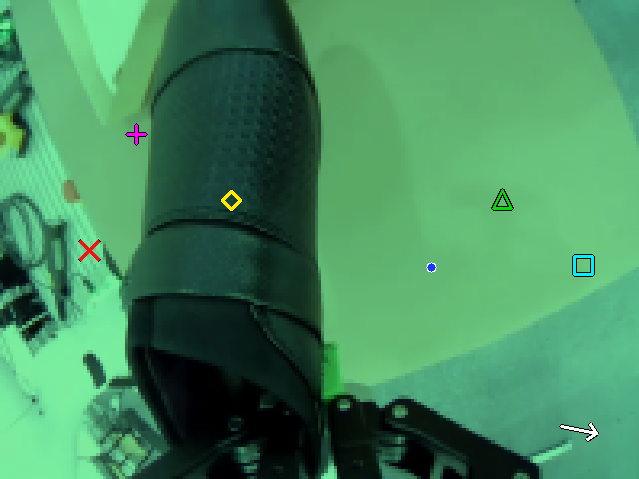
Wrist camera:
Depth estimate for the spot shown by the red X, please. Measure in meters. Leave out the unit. 0.622
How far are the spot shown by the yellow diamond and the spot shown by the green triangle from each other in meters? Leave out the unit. 0.269
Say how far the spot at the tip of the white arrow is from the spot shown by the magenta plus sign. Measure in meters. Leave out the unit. 2.170
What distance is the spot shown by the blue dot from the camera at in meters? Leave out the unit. 0.328
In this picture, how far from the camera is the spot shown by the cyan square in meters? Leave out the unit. 0.287
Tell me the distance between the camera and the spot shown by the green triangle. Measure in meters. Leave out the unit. 0.290
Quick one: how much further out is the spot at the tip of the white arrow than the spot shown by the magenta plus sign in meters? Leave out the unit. 0.923
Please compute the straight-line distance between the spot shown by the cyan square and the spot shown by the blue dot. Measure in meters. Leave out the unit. 0.158
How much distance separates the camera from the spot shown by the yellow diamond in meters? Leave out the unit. 0.100
